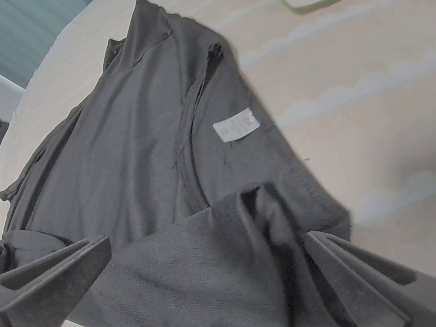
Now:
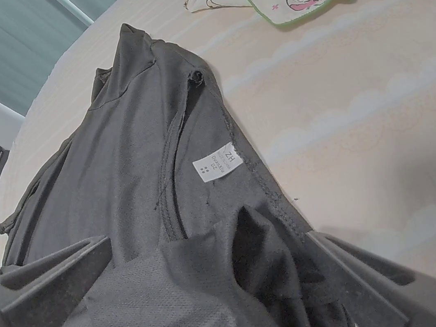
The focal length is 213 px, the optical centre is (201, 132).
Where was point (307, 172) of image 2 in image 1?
[316, 137]
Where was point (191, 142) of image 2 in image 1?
[209, 107]
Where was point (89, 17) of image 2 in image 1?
out of view
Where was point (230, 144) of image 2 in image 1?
[247, 110]
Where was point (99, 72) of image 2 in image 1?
[111, 42]
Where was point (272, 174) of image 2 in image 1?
[285, 138]
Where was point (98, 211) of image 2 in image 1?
[112, 173]
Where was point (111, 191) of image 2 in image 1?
[126, 153]
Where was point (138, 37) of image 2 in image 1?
[153, 10]
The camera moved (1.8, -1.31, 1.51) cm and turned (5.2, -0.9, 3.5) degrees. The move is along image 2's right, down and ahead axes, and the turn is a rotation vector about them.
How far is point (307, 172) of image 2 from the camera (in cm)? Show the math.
Match in image 1: (316, 137)
Lens distortion: too large to triangulate
Depth by eye ≈ 11.8 cm
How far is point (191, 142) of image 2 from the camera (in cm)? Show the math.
Match in image 1: (209, 107)
Lens distortion: small
Without the rotation = (209, 107) rotated by (-5.2, 0.9, -3.5) degrees = (211, 126)
Disparity in x = 211 − 191 = 20 px
Pixels from centre = 211 − 201 = 10 px
Depth = (focal length × move right − pixels from centre × move ahead) / disparity = (213 × 1.8 − 10 × 1.51) / 20 = (383.4 − 15.1) / 20 = 368.3 / 20 = 18.4 cm
